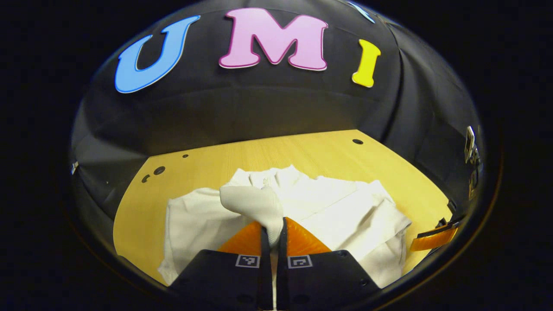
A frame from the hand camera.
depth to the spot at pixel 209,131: 45.1 centimetres
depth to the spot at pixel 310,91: 42.5 centimetres
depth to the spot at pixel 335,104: 49.1 centimetres
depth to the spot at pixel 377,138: 61.1 centimetres
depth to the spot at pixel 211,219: 23.0 centimetres
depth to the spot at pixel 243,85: 35.6 centimetres
